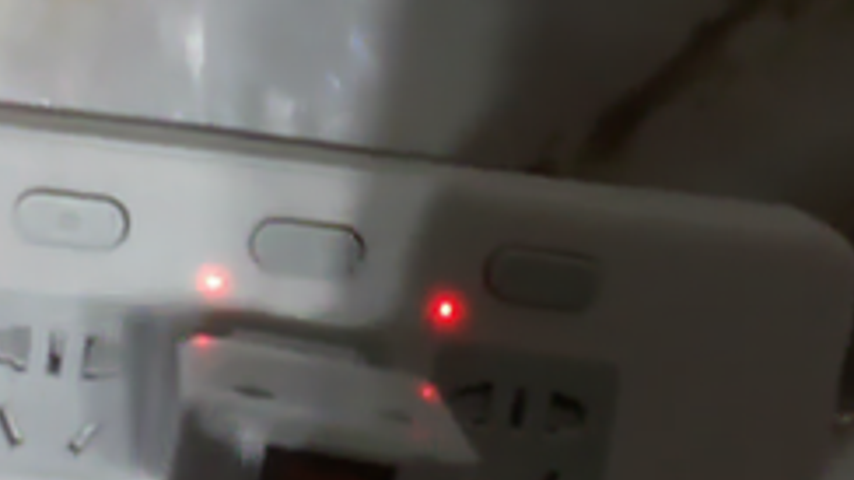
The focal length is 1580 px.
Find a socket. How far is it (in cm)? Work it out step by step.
Pixel: (40, 422)
Endpoints: (42, 473), (56, 299)
Size in pixels = √((56 − 42)² + (473 − 299)²) = 175 px
Physical size ≈ 3.2 cm
Depth = focal length × physical size ÷ size in pixels = 1580 × 3.2 ÷ 175 = 28.9 cm
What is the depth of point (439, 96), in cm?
30.7
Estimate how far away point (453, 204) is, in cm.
27.9
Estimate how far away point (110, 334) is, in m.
0.280
